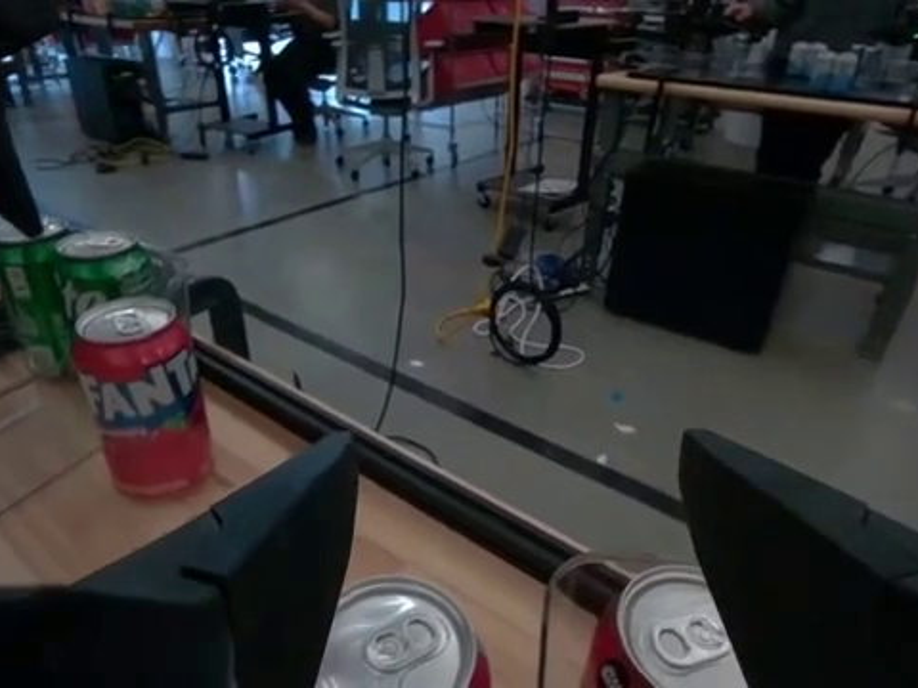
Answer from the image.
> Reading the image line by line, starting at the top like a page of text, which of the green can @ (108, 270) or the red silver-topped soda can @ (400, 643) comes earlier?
the green can
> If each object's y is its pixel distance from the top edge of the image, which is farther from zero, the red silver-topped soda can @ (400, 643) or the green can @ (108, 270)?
the red silver-topped soda can
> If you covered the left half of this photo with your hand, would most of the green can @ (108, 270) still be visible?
no
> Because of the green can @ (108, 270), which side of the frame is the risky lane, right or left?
left
